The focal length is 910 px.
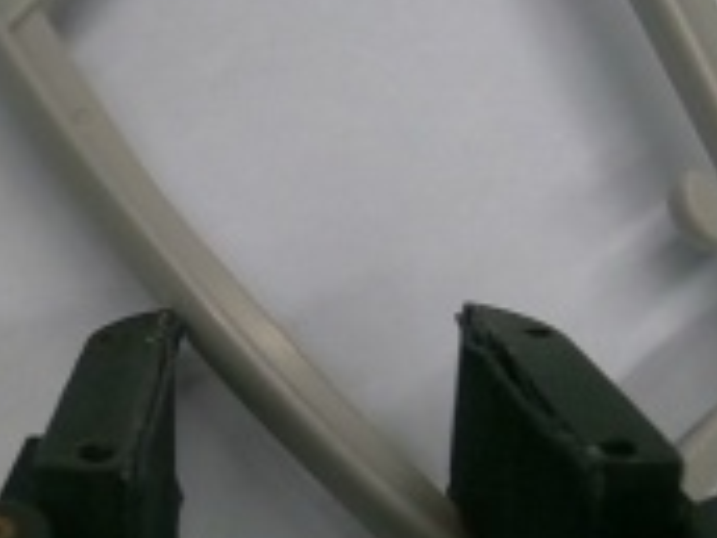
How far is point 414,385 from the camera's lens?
0.130 m

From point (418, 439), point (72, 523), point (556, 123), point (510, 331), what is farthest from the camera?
point (556, 123)

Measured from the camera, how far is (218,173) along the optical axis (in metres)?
0.130

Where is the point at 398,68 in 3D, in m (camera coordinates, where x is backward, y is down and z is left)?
(-0.143, -0.030, -0.005)

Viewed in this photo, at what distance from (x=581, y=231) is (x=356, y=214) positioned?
0.035m

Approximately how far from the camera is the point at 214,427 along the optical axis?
0.344 feet

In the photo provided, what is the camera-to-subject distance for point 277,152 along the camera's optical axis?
0.438 ft

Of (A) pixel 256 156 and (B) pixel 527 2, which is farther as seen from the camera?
(B) pixel 527 2

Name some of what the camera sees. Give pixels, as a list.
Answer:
- hanger (260,335)

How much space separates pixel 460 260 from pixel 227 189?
0.118 feet

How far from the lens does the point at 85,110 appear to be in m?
0.122

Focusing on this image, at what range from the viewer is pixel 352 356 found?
12.8 centimetres

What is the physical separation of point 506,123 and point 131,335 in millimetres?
78

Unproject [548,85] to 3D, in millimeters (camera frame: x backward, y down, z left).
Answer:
(-149, -28, -29)

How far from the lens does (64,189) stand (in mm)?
123

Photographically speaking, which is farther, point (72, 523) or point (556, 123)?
point (556, 123)

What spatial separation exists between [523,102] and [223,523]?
79mm

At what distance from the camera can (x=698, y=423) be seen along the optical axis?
0.115 meters
